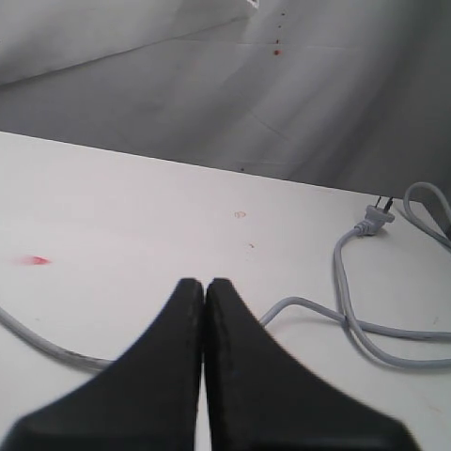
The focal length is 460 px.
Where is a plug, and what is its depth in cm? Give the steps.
Pixel: (378, 216)
Edges: (367, 206), (383, 227)
Size in the image = √((383 - 367)² + (227 - 206)²) = 26 px
Real size ≈ 3.6 cm
Distance = focal length × real size / size in the image = 460 × 3.6 / 26 = 63.7 cm
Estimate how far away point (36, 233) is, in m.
0.49
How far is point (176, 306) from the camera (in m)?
0.10
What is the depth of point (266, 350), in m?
0.08
